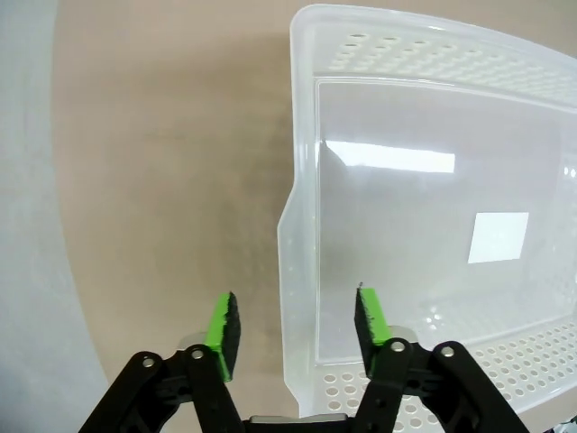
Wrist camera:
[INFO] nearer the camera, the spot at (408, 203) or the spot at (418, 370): spot at (418, 370)
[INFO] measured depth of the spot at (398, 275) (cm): 20.1
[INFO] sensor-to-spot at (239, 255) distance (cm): 19.3
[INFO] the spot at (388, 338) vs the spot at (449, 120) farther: spot at (449, 120)
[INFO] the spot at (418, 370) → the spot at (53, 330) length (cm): 26.9
